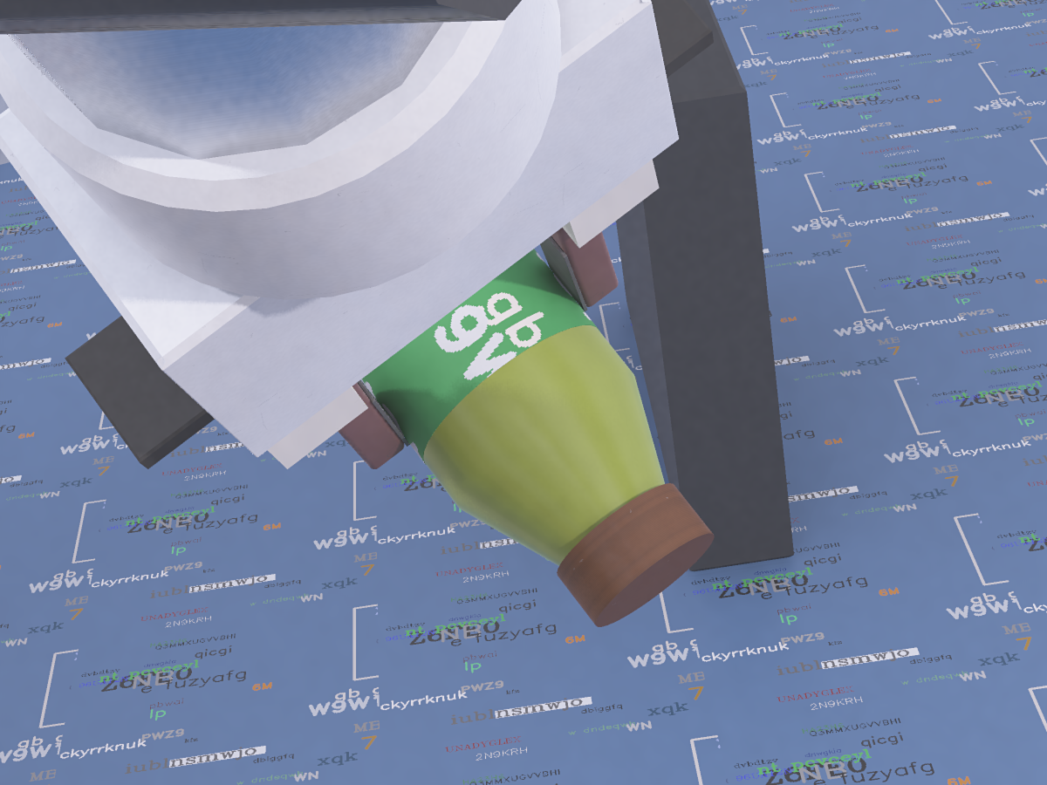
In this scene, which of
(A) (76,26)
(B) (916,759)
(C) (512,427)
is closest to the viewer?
(A) (76,26)

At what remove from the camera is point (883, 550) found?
2.003 m

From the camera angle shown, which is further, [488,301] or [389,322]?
[488,301]

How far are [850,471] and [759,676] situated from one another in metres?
0.313

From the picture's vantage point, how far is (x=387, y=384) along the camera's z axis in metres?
0.493

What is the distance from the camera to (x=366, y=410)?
0.467 meters

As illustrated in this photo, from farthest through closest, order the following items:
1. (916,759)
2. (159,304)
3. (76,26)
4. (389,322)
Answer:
1. (916,759)
2. (389,322)
3. (159,304)
4. (76,26)

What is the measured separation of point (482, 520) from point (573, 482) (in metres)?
0.026

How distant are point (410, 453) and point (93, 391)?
6.109 ft

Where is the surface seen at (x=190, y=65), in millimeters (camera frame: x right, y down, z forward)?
(-37, -36, 270)

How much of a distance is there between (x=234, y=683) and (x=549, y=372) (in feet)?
4.988

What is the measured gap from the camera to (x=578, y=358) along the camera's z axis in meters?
0.484

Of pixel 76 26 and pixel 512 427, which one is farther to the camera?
pixel 512 427

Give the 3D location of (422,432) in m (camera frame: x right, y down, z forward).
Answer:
(-0.020, 0.008, 0.490)

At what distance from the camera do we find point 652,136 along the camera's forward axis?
38.9 centimetres

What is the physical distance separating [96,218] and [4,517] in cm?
196.8

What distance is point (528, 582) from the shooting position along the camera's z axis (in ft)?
6.680

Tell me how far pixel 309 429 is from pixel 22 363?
2177mm

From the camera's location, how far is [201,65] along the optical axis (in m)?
0.270

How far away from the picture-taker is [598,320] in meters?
2.457

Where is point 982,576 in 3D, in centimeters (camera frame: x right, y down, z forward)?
(36.9, 14.8, 194.9)

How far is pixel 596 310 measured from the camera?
8.134ft

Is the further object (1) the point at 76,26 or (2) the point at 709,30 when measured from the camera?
(2) the point at 709,30
